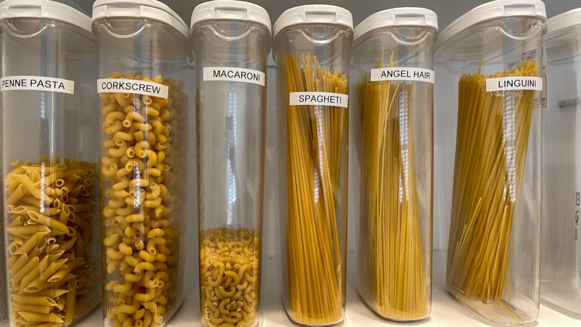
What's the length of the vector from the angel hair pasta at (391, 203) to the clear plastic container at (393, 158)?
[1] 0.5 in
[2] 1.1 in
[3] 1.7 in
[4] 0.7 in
3
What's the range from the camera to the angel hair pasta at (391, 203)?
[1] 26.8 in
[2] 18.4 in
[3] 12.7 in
2
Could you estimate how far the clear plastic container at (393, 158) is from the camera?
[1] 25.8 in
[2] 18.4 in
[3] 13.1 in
2
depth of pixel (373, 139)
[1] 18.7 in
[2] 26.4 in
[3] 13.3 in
1
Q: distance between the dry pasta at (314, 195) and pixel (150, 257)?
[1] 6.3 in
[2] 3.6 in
1
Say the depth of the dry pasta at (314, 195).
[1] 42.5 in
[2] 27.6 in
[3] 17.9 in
3
